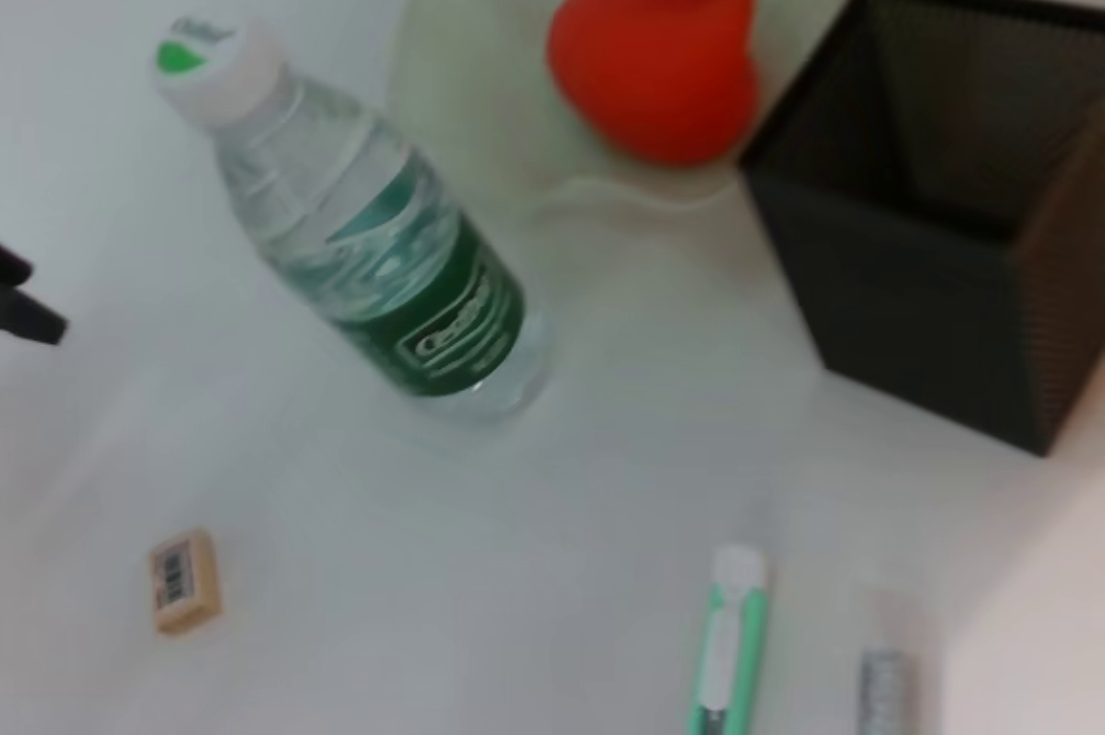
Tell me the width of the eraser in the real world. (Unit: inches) Around 0.9 inches.
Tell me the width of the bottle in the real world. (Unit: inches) Around 2.2 inches.
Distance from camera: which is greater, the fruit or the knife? The fruit.
